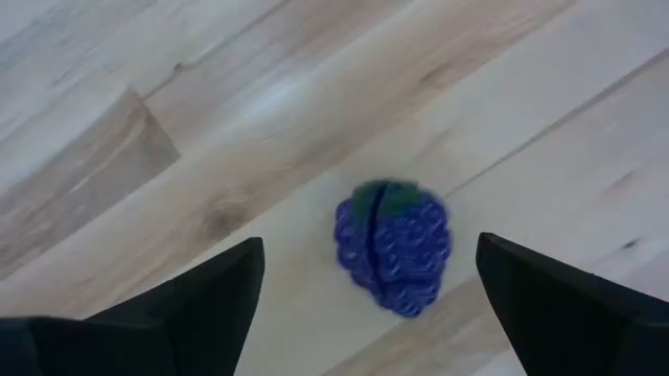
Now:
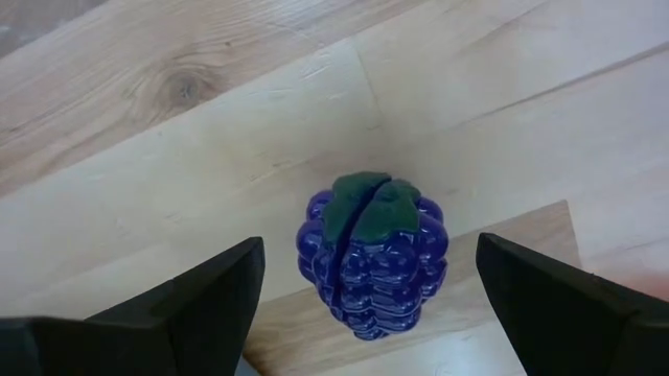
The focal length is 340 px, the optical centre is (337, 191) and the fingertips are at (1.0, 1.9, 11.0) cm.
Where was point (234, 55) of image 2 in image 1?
[254, 193]
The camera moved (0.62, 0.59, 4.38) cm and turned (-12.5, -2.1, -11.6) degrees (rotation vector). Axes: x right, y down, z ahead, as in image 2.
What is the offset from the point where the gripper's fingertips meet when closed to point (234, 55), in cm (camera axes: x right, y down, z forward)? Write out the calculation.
Match in image 1: (254, 193)
Lens distortion: small
With the camera's turn undone = (254, 193) rotated by (12.5, 2.1, 11.6) degrees = (274, 102)
Parallax in y = 102 − 55 = 47 px
Pixels from centre = 102 − 191 = -89 px
Depth = (focal length × move down − pixels from centre × move ahead) ÷ parallax = (340 × 0.59 − (-89) × 4.38) ÷ 47 = (200.6 − (-389.82)) ÷ 47 = 590.42 ÷ 47 = 12.6 cm
Right of the camera = (x − centre x) × depth ÷ focal length = (234 − 337) × 12.6 ÷ 340 = -3.8 cm
Down from the camera = (y − centre y) × depth ÷ focal length = (55 − 191) × 12.6 ÷ 340 = -5.0 cm
Offset = (right, down, depth) − fingertips = (-3.8, -5.0, 12.6) − (1.0, 1.9, 11.0) = (-4.8, -6.9, 1.6) cm
Would the fingertips close on that exact spot? no
